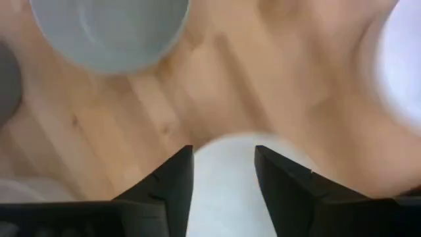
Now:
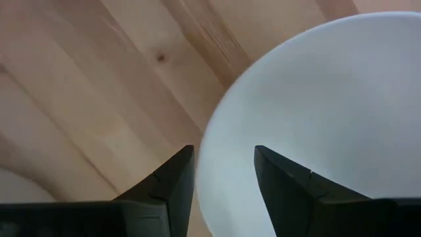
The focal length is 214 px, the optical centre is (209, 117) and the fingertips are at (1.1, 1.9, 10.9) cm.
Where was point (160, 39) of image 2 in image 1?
[167, 121]
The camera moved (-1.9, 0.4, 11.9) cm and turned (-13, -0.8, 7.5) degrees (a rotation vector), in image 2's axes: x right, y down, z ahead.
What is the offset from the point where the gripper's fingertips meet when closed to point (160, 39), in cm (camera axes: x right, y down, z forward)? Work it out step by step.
Same point in image 1: (167, 121)
Lens distortion: small
With the camera's turn undone = (167, 121) rotated by (13, 0.8, -7.5) degrees = (167, 77)
Shift in y = 77 − 39 = 38 px
Pixels from centre = 77 − 117 = -40 px
Depth = (focal length × move down − pixels from centre × move ahead) / shift = (214 × 0.4 − (-40) × 11.9) / 38 = (85.6 − (-476)) / 38 = 561.6 / 38 = 14.8 cm
Right of the camera = (x − centre x) × depth / focal length = (160 − 209) × 14.8 / 214 = -3.4 cm
Down from the camera = (y − centre y) × depth / focal length = (39 − 117) × 14.8 / 214 = -5.4 cm
Offset = (right, down, depth) − fingertips = (-3.4, -5.4, 14.8) − (1.1, 1.9, 10.9) = (-4.5, -7.3, 3.9) cm
Between the fingers? no
